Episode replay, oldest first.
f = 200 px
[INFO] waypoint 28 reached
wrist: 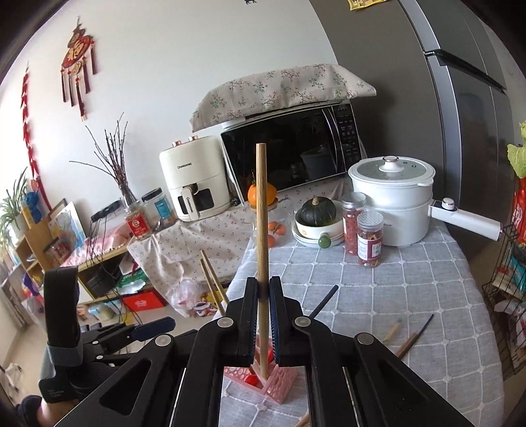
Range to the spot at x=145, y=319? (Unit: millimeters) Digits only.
887
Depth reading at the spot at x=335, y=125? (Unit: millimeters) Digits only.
560
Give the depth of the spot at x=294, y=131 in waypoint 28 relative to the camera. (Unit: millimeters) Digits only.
570
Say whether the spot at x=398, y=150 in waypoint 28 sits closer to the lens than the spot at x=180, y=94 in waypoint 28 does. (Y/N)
Y
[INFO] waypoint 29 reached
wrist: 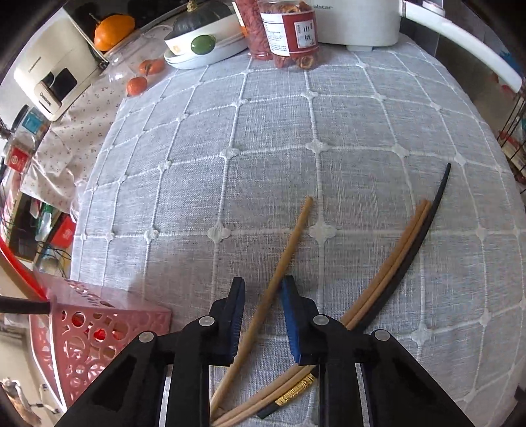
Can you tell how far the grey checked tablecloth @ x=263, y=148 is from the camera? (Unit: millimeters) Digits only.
156
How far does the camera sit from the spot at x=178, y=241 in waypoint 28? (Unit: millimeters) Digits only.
724
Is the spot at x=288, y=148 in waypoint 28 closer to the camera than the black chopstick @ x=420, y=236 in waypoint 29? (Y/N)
N
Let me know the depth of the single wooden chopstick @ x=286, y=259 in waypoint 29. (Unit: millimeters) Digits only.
126
